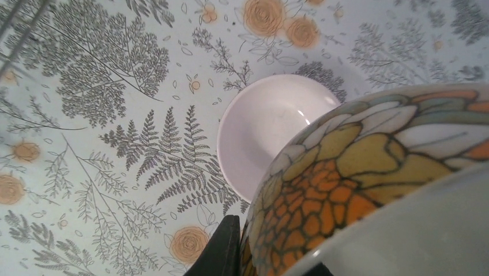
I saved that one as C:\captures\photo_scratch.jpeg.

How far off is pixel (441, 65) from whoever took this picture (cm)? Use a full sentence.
Relative to the camera, pixel (441, 65) sits at a depth of 26.7 cm.
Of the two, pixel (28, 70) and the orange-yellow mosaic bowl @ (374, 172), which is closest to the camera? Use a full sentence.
Of pixel (28, 70) and the orange-yellow mosaic bowl @ (374, 172), the lower depth value goes to the orange-yellow mosaic bowl @ (374, 172).
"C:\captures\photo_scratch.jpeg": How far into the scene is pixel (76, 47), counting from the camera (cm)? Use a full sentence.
The camera is separated from pixel (76, 47) by 21.6 cm.
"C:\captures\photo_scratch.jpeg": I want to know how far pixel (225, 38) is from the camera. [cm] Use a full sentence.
The distance from the camera to pixel (225, 38) is 23.3 cm.
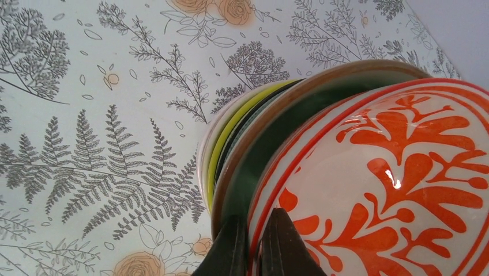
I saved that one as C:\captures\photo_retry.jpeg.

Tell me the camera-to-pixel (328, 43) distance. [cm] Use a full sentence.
Looking through the camera, pixel (328, 43) is about 25.4 cm away.
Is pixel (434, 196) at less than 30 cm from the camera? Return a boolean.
true
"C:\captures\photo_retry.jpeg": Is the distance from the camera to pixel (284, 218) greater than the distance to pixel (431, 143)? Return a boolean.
false
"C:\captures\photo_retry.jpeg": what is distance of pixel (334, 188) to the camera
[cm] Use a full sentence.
Looking through the camera, pixel (334, 188) is about 13.2 cm away.
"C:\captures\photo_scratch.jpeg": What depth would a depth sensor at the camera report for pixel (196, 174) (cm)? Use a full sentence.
The estimated depth of pixel (196, 174) from the camera is 24.4 cm.
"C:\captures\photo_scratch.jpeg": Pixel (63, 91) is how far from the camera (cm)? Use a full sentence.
Pixel (63, 91) sits 21.9 cm from the camera.
